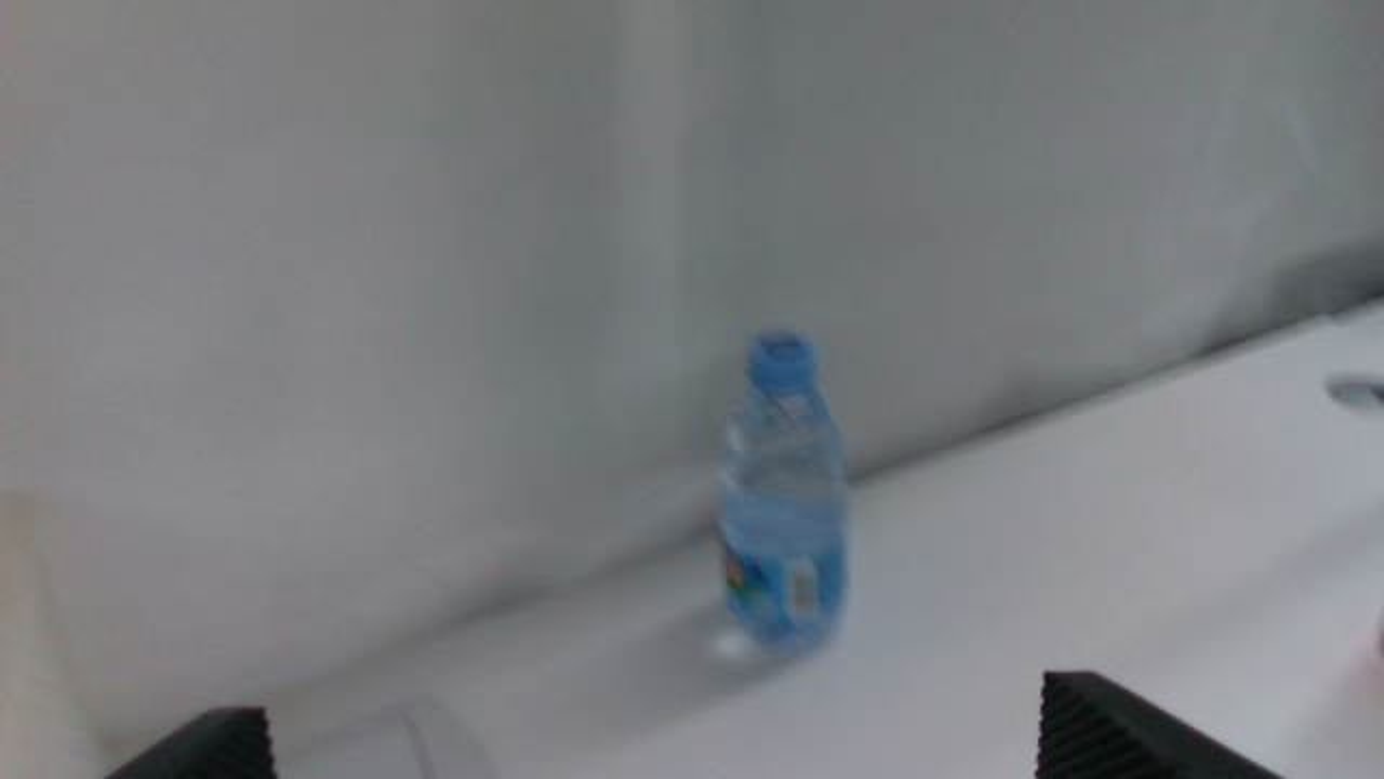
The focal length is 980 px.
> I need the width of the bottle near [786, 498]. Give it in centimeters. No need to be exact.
My estimate is 5 centimeters.
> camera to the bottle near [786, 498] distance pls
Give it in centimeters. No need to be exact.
Roughly 42 centimeters.
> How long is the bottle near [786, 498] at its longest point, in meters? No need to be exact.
It comes to about 0.14 meters.
